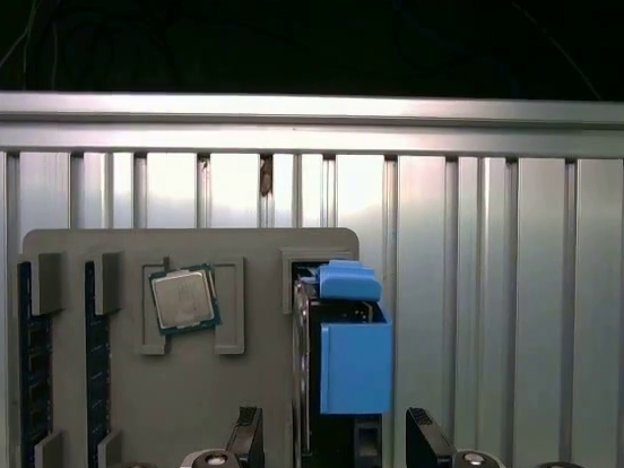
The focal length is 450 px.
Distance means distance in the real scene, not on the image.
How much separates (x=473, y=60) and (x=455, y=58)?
0.148ft

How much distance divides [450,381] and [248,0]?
1.04 meters

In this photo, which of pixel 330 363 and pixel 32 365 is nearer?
pixel 330 363

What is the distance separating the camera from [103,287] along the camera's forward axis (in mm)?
253

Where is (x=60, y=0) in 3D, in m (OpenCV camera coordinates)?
(-0.583, -0.541, 1.045)

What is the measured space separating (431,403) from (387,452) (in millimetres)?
43

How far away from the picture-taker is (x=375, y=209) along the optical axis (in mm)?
290

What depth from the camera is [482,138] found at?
0.959 feet

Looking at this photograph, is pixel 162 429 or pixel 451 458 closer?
pixel 451 458

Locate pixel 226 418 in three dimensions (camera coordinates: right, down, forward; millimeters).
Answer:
(-54, 116, 275)

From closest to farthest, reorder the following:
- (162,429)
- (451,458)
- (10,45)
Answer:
(451,458) → (162,429) → (10,45)

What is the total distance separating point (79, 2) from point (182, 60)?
0.27m

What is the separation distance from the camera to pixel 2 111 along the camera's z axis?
0.28 meters

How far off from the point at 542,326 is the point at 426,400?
9.1cm

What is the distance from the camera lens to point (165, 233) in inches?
10.85

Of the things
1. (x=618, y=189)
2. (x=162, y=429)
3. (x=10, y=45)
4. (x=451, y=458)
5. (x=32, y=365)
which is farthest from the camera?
(x=10, y=45)

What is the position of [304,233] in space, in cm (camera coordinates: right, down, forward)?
(-0.5, 0.0, 28.1)

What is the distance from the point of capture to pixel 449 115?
0.952ft

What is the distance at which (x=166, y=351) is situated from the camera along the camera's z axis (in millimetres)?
271

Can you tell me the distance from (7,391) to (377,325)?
271mm

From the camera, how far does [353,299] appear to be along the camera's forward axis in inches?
5.00

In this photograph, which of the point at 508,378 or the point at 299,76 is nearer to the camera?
the point at 508,378

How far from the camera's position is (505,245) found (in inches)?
11.54
